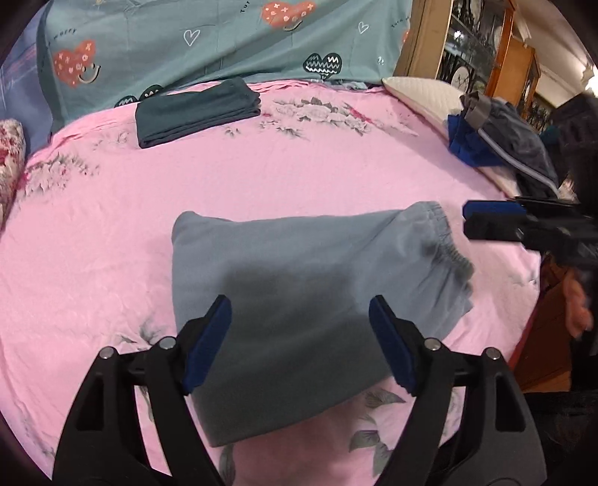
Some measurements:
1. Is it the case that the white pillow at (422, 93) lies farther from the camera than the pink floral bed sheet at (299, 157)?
yes
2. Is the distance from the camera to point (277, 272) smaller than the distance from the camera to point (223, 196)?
yes
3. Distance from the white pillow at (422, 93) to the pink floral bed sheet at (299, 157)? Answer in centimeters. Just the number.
61
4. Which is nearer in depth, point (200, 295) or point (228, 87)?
point (200, 295)
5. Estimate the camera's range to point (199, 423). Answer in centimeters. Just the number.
10
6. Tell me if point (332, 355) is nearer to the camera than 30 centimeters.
yes
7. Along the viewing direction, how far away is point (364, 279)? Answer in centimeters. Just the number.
17
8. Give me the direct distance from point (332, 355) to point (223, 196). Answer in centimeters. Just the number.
21
